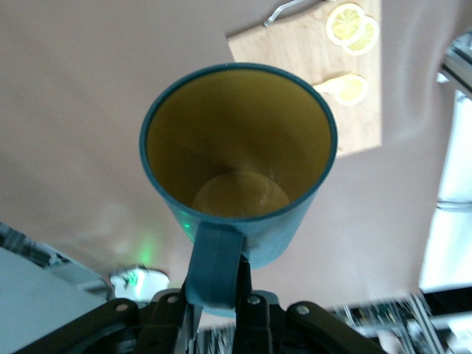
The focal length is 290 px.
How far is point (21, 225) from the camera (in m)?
0.835
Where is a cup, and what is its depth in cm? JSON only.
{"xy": [238, 139], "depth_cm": 17.8}
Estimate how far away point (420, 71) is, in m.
0.523
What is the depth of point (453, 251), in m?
1.041
